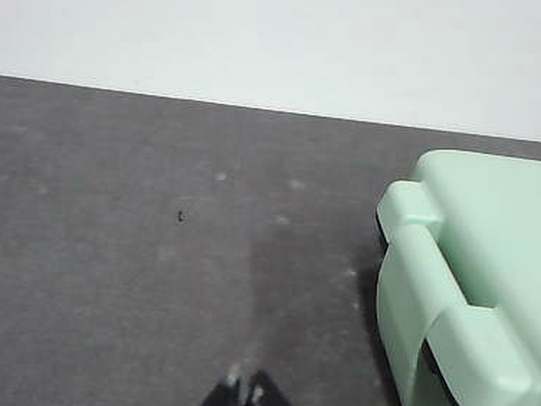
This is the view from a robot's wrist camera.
[request] Is the distance from the camera to the spot at pixel (72, 52) smaller than the distance from the camera to the spot at pixel (219, 203)? Return a boolean.
[reply] False
[request] farther from camera: the spot at pixel (314, 107) than the spot at pixel (264, 231)? Return a boolean.
[reply] True
[request] Tell which is farther away: the spot at pixel (179, 78) or the spot at pixel (5, 210).
[reply] spot at pixel (179, 78)
[request] what is distance of the spot at pixel (534, 205) to the camera
Measure in millimeters. Leave out the unit.
[reply] 346
[request] How distant is the spot at pixel (534, 205) from the spot at pixel (264, 231), in millimeters? Leave out the unit.
[reply] 183
[request] I need the actual distance from the spot at pixel (219, 203) to the spot at pixel (314, 107), not the on-screen one. Measure in millimeters. Leave out the unit.
[reply] 273
[request] distance between the spot at pixel (72, 52) and the spot at pixel (5, 210), in millimeters? Leave out the unit.
[reply] 295
